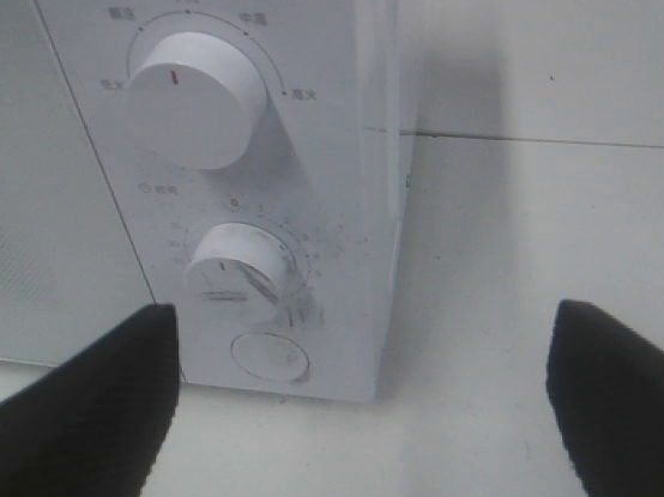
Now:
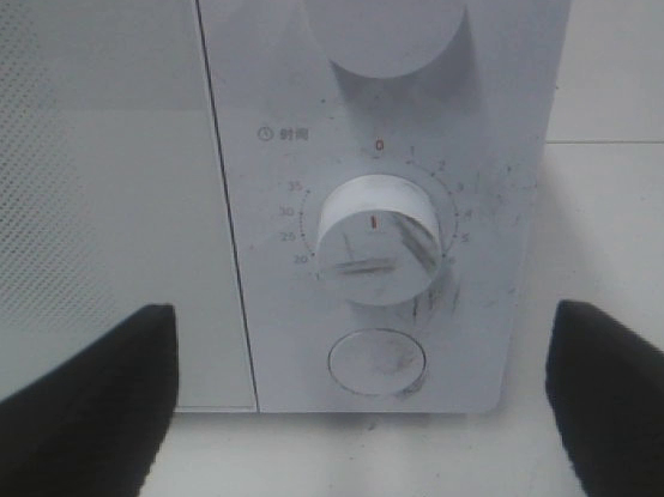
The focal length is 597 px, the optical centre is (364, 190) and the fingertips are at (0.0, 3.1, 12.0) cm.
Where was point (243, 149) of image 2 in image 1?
[131, 197]
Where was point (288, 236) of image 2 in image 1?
[178, 260]
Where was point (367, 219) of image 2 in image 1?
[217, 263]
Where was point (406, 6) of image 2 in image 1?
[205, 123]
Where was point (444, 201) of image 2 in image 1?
[294, 246]
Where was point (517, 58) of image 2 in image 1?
[326, 148]
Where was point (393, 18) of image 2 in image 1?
[197, 131]
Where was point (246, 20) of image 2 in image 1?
[111, 110]
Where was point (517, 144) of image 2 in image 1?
[342, 209]
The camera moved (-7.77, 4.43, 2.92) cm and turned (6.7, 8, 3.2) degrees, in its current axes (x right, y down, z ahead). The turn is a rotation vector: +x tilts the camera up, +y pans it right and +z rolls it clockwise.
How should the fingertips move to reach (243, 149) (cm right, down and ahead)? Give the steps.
Match in image 1: (131, 197)
Lens distortion: small
With the camera's turn undone = (131, 197) rotated by (-6.7, -8, -3.2) degrees = (29, 287)
Shift in x = 29 − 243 = -214 px
Pixels from centre = 29 − 364 = -335 px
Depth = (focal length × move right − pixels from centre × move ahead) ÷ shift = (597 × (-7.77) − (-335) × 2.92) ÷ (-214) = (-4638.69 − (-978.2)) ÷ (-214) = -3660.49 ÷ (-214) = 17.1 cm
Right of the camera = (x − centre x) × depth ÷ focal length = (243 − 364) × 17.1 ÷ 597 = -3.5 cm
Down from the camera = (y − centre y) × depth ÷ focal length = (149 − 190) × 17.1 ÷ 597 = -1.2 cm
Offset = (right, down, depth) − fingertips = (-3.5, -1.2, 17.1) − (0.0, 3.1, 12.0) = (-3.5, -4.3, 5.1) cm
Between the fingers? no
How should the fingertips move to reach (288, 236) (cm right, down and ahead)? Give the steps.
Match in image 1: (178, 260)
Lens distortion: small
With the camera's turn undone = (178, 260) rotated by (-6.7, -8, -3.2) degrees = (83, 352)
Shift in x = 83 − 288 = -205 px
Pixels from centre = 83 − 364 = -281 px
Depth = (focal length × move right − pixels from centre × move ahead) ÷ shift = (597 × (-7.77) − (-281) × 2.92) ÷ (-205) = (-4638.69 − (-820.52)) ÷ (-205) = -3818.17 ÷ (-205) = 18.6 cm
Right of the camera = (x − centre x) × depth ÷ focal length = (288 − 364) × 18.6 ÷ 597 = -2.4 cm
Down from the camera = (y − centre y) × depth ÷ focal length = (236 − 190) × 18.6 ÷ 597 = 1.4 cm
Offset = (right, down, depth) − fingertips = (-2.4, 1.4, 18.6) − (0.0, 3.1, 12.0) = (-2.4, -1.7, 6.6) cm
Between the fingers? no
